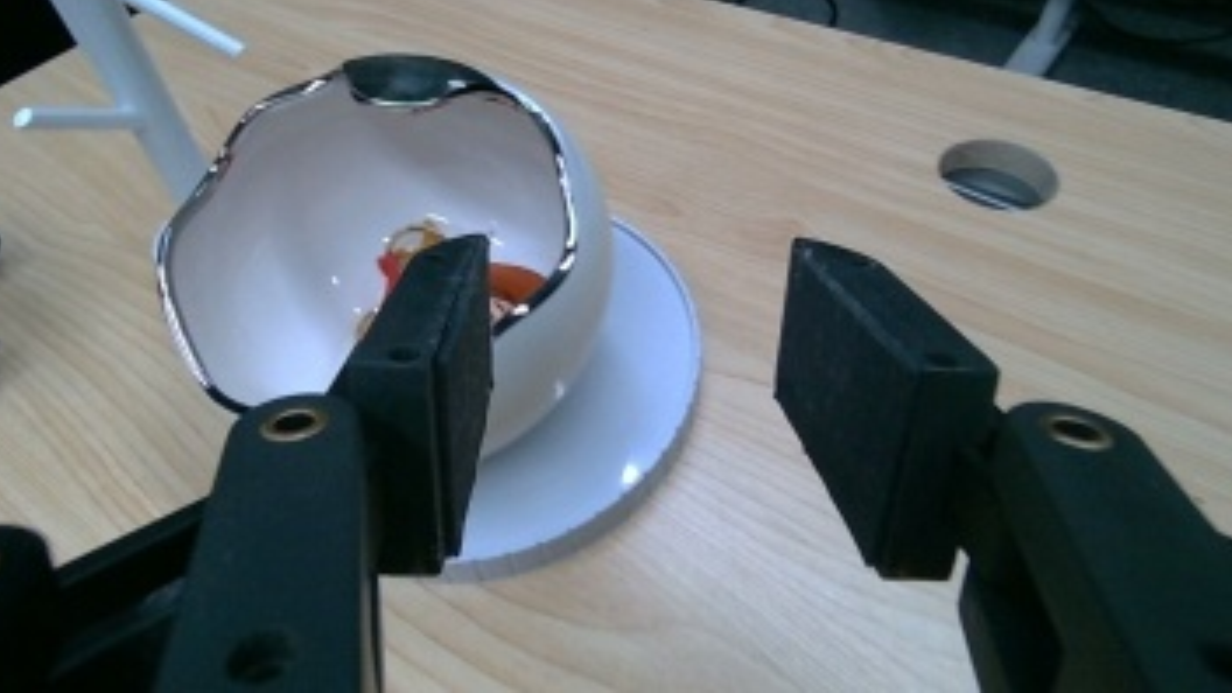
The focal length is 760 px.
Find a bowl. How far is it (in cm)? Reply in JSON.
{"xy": [400, 155], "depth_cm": 28.3}
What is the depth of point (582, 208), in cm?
21.1
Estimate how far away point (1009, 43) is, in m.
1.50
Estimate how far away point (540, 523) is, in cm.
23.6
